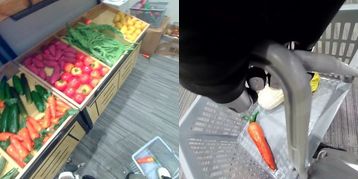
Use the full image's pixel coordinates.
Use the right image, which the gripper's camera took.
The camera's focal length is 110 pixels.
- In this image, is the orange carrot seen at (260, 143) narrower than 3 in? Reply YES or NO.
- YES
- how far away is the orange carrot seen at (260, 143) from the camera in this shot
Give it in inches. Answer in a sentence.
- In camera coordinates, the orange carrot seen at (260, 143) has a depth of 13.9 in.
